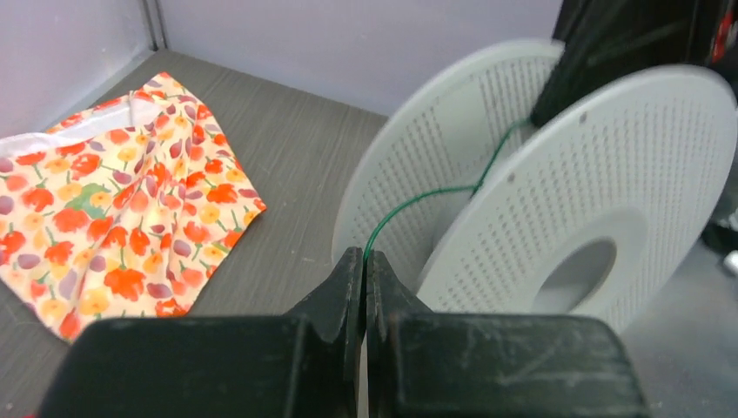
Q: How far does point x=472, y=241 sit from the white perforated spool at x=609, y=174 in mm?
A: Approximately 62 mm.
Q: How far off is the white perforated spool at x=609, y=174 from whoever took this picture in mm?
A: Approximately 141 mm.
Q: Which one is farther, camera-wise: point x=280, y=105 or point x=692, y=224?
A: Point x=280, y=105.
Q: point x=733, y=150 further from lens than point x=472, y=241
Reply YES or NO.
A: YES.
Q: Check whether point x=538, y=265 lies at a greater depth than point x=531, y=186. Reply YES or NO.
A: YES.
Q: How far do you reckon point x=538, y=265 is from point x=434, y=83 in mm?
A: Approximately 89 mm.
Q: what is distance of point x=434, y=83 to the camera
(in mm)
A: Approximately 167 mm.
